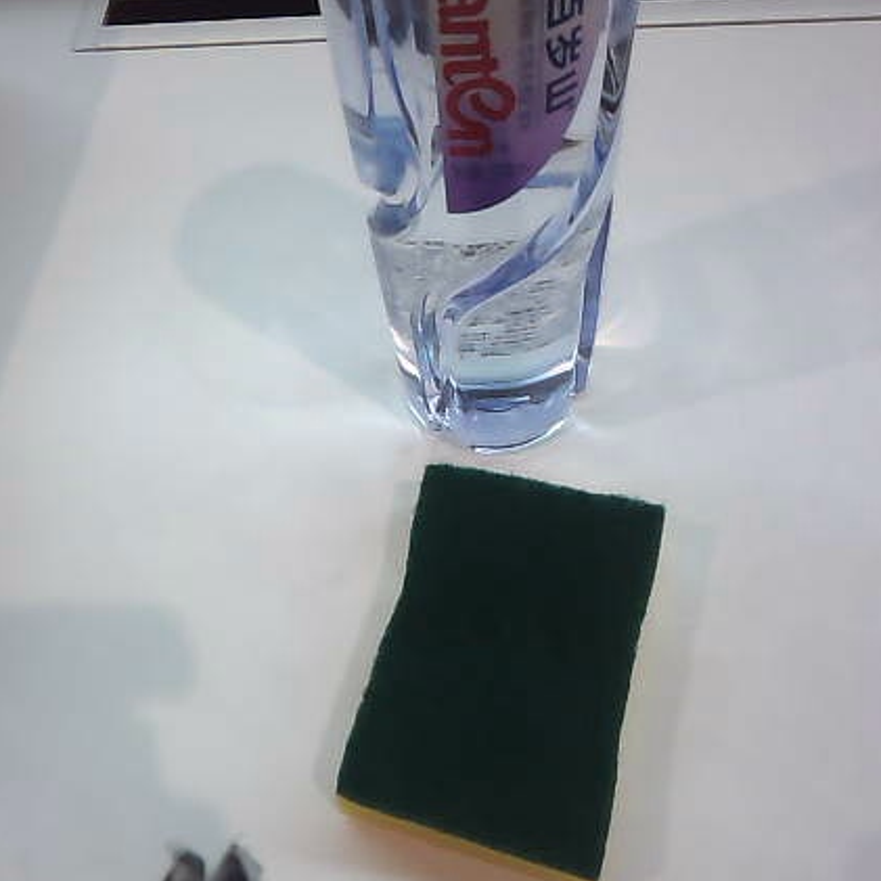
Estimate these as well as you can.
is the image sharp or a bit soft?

A bit soft and grainy

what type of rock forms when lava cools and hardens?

Igneous rock

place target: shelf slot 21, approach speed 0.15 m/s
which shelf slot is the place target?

The place target is shelf slot 21.

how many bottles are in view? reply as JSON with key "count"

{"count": 1}

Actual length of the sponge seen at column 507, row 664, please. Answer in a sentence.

I'd put the sponge seen at column 507, row 664 at 0.099 m.

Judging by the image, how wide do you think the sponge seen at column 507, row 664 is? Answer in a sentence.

It measures about 0.066 m.

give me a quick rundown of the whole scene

A clear plastic bottle with a purple and red label stands on a white surface, its top cut off by the frame. In front of it lies a scouring sponge with a dark green pad on top and yellow foam underneath. Soft shadows fall across the surface, and a dark gripper tip pokes in at the bottom left.

